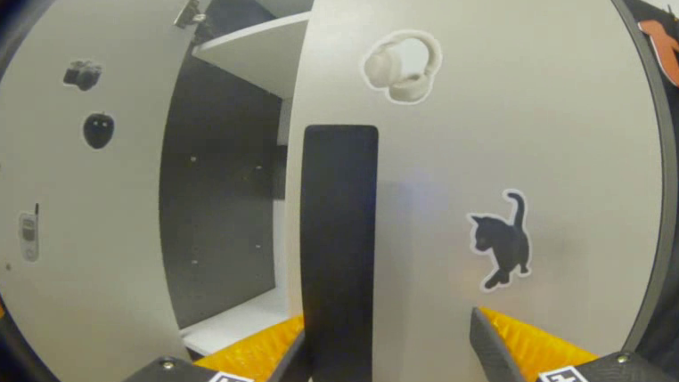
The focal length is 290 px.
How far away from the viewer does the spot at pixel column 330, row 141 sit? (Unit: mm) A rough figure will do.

Approximately 119 mm

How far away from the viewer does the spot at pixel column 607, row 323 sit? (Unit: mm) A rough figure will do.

Approximately 107 mm

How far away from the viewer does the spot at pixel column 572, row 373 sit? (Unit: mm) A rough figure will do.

Approximately 50 mm

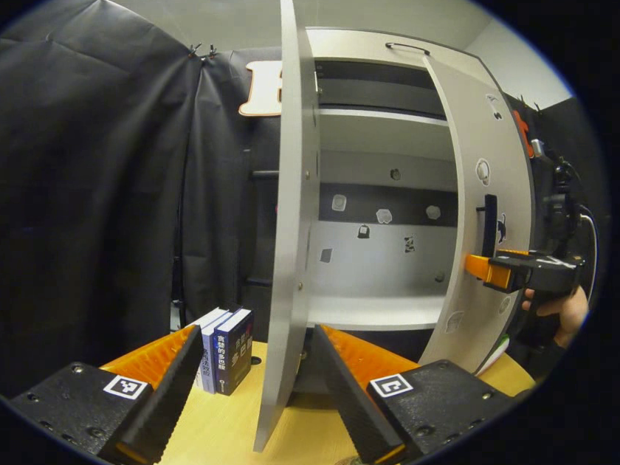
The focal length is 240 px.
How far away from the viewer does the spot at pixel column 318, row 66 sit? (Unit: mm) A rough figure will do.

Approximately 412 mm

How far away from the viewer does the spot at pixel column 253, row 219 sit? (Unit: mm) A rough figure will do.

Approximately 735 mm

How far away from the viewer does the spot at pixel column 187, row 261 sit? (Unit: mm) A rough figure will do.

Approximately 697 mm

